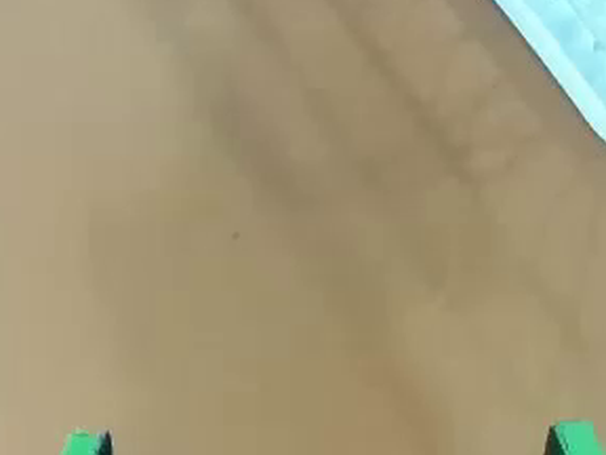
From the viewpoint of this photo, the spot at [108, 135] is 0.307 m away.
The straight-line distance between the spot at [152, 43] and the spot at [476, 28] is 0.134 m.
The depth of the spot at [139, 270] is 0.299 m.
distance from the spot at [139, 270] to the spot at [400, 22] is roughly 0.144 m
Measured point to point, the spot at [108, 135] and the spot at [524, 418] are 0.200 m apart.
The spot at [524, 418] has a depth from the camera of 0.274 m.
